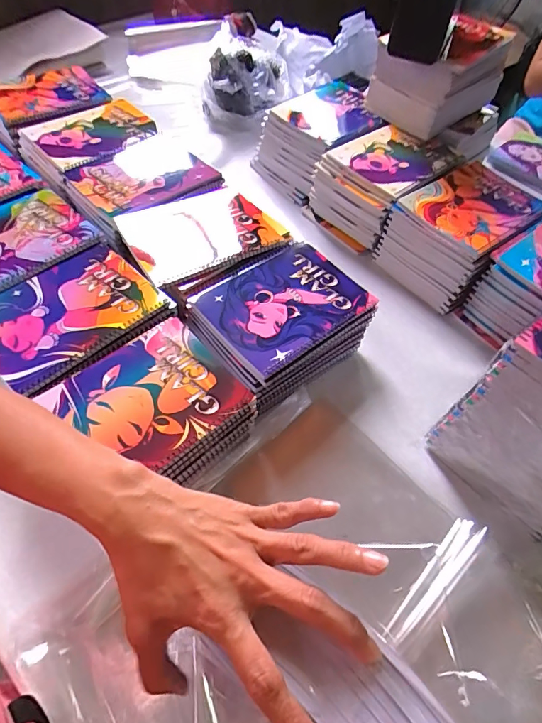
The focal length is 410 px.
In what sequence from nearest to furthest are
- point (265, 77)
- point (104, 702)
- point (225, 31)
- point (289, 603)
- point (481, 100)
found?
point (289, 603), point (104, 702), point (481, 100), point (265, 77), point (225, 31)

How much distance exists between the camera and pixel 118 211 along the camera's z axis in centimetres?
59.2

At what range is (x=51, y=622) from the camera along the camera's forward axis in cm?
38.5

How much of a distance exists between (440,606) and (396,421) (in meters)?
0.209

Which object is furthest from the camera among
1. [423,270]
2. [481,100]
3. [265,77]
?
[265,77]

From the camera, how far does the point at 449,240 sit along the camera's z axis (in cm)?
57.3

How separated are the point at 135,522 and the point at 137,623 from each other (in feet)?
0.177

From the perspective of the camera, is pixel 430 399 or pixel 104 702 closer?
pixel 104 702

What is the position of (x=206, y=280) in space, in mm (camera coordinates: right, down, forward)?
(-86, -107, 551)

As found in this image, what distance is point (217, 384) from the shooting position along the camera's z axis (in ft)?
1.487

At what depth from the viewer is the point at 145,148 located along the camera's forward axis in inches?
27.39

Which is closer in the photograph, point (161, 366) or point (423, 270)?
point (161, 366)

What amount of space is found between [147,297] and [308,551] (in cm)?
38.0

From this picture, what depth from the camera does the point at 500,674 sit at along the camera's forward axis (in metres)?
0.379

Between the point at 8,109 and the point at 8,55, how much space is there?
1.248ft

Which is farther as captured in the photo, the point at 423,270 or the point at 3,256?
the point at 423,270

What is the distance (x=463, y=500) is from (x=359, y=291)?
0.928ft

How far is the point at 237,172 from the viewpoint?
2.669 ft

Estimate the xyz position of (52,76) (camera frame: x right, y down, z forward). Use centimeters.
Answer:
(-41.3, -53.8, 78.3)

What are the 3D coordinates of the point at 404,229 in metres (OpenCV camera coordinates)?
(0.199, -0.198, 0.620)

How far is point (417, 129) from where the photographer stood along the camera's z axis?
710mm

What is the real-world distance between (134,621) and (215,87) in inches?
35.47

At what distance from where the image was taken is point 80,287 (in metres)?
0.516
